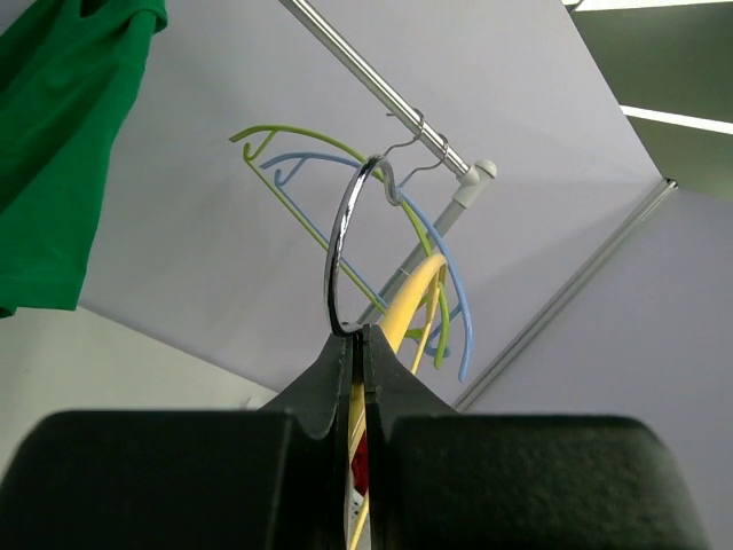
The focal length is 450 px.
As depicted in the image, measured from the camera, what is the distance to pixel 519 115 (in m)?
0.855

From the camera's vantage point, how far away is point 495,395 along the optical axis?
1123 mm

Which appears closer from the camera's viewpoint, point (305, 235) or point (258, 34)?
point (258, 34)

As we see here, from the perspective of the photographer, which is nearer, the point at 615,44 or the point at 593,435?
the point at 593,435

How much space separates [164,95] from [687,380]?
40.79 inches

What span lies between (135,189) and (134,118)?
106mm

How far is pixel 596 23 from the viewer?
101.79 inches

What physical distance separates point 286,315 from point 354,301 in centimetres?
13.9

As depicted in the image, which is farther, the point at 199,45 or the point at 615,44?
the point at 615,44

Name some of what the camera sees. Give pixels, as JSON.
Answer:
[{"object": "yellow hanger", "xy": [420, 285]}, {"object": "metal hook", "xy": [341, 235]}]

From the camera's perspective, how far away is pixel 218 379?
0.834 meters

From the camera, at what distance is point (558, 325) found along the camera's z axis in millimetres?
1100

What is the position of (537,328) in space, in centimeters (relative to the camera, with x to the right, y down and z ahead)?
(42.8, 12.4, 112.3)

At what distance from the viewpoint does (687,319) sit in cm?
90.2

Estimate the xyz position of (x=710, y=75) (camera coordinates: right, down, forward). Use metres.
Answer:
(1.617, -0.963, 2.085)

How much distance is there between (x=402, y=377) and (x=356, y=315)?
0.847 meters

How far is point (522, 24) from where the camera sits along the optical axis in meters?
0.777

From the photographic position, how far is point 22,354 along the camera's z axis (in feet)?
1.860
